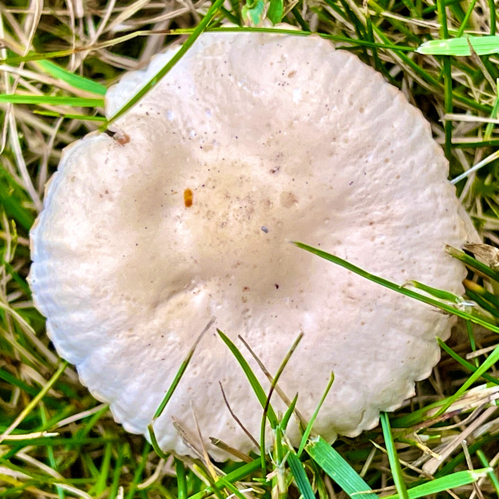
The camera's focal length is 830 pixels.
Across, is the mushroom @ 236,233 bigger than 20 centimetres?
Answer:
No
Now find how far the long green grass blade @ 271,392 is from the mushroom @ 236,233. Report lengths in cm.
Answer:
2 centimetres
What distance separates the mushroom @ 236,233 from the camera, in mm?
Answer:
117 millimetres
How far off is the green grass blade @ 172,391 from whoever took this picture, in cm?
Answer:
11 centimetres
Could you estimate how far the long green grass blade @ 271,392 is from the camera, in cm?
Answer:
11 centimetres
